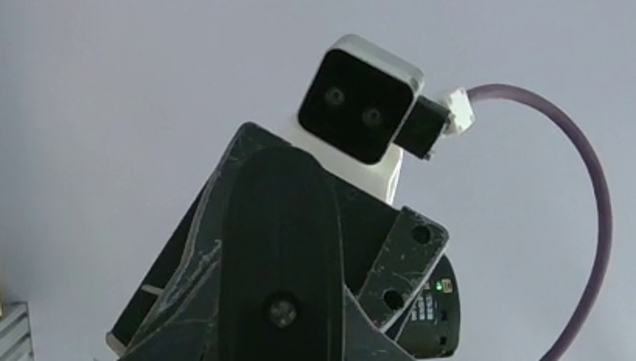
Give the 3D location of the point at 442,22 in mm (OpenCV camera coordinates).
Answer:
(162, -207, 901)

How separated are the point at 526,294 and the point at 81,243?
622 millimetres

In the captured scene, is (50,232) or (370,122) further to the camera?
(50,232)

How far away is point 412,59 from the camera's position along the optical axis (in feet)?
2.966

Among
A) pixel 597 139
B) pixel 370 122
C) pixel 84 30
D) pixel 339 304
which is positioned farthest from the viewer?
pixel 597 139

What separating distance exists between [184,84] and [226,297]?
0.832 metres

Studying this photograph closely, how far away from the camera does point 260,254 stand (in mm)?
87

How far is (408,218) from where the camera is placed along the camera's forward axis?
0.860 feet

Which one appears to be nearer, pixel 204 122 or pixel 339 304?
pixel 339 304

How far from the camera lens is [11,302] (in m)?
0.902

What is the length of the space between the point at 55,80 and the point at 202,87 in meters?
0.197

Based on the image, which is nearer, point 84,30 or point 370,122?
point 370,122

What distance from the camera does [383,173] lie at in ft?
0.960

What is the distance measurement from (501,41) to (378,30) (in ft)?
0.537

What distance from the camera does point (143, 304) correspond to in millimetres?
241

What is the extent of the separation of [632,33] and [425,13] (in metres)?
0.278

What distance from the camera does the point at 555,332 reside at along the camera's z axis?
0.963 m

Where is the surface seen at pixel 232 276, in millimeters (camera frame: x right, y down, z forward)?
(-11, 12, 86)

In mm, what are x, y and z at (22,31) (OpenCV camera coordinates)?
(-390, -196, 864)

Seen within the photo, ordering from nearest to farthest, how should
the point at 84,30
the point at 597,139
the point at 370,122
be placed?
the point at 370,122 → the point at 84,30 → the point at 597,139

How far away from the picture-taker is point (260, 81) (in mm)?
894

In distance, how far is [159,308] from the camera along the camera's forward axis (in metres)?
0.213

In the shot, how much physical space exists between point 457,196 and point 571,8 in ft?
0.944
